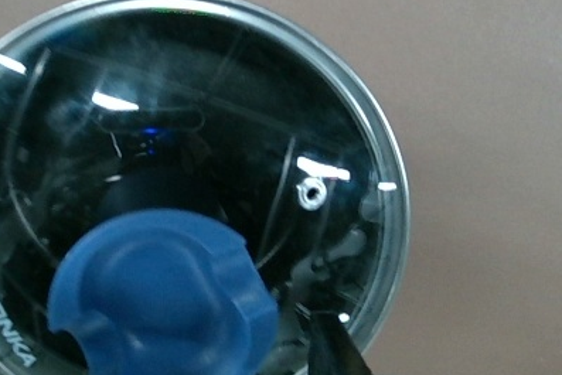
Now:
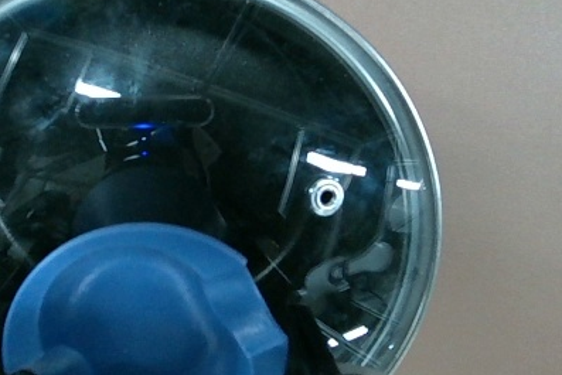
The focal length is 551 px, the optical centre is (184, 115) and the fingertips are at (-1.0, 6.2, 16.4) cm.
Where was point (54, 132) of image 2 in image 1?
[85, 137]
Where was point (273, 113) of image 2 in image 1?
[268, 122]
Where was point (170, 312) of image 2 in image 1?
[182, 283]
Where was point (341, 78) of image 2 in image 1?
[325, 93]
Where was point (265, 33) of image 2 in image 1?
[261, 54]
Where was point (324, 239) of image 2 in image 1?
[311, 234]
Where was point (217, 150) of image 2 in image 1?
[207, 151]
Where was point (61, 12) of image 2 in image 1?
[92, 36]
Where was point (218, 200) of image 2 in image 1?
[220, 196]
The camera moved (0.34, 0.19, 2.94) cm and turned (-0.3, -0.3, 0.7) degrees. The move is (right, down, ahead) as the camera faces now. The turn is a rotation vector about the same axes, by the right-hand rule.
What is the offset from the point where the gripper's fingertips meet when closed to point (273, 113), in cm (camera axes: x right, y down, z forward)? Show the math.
In image 1: (268, 122)
Lens distortion: small
Without the rotation = (268, 122) rotated by (0.3, 0.3, -0.7) degrees = (271, 118)
Shift in y = 118 - 113 = 5 px, too small to triangulate
Depth by eye ≈ 16.5 cm
Right of the camera = (x - centre x) * depth / focal length = (273 - 184) * 16.5 / 551 = 2.7 cm
Down from the camera = (y - centre y) * depth / focal length = (113 - 115) * 16.5 / 551 = -0.1 cm
From the fingertips = (right, down, depth) - fingertips = (2.7, -0.1, 16.5) - (-1.0, 6.2, 16.4) = (3.7, -6.3, 0.1) cm
Between the fingers? no
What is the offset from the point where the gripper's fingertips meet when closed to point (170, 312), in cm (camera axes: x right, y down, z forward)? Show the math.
In image 1: (182, 283)
Lens distortion: small
Without the rotation = (182, 283) rotated by (0.3, 0.3, -0.7) degrees = (187, 280)
Shift in y = 280 - 312 = -32 px
Pixels from centre = 280 - 115 = 165 px
Depth = (focal length * move down - pixels from centre * move ahead) / shift = (551 * 0.19 - 165 * 2.94) / (-32) = (104.69 - 485.1) / (-32) = -380.41 / (-32) = 11.9 cm
Right of the camera = (x - centre x) * depth / focal length = (170 - 184) * 11.9 / 551 = -0.3 cm
Down from the camera = (y - centre y) * depth / focal length = (312 - 115) * 11.9 / 551 = 4.3 cm
From the fingertips = (right, down, depth) - fingertips = (-0.3, 4.3, 11.9) - (-1.0, 6.2, 16.4) = (0.7, -1.9, -4.5) cm
Between the fingers? no
